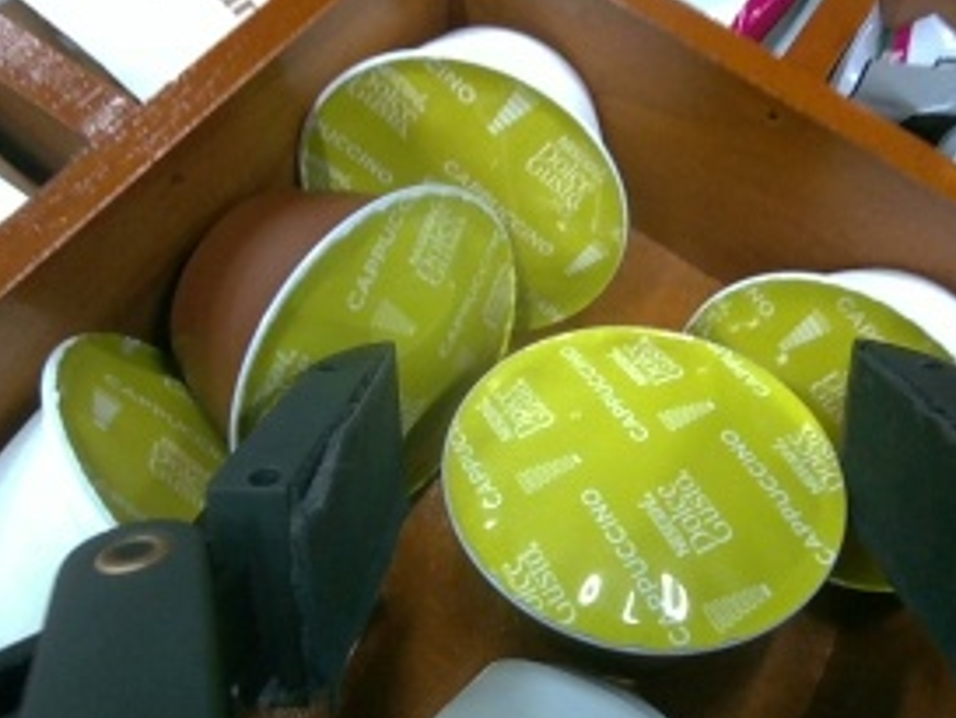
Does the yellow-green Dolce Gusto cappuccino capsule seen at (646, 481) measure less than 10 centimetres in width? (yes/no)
yes

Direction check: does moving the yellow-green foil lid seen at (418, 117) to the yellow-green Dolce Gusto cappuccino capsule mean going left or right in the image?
right

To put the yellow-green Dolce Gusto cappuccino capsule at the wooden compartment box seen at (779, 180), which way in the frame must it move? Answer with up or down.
up

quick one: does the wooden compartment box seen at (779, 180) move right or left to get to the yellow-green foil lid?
left

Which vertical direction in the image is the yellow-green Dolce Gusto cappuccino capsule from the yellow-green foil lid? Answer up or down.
down

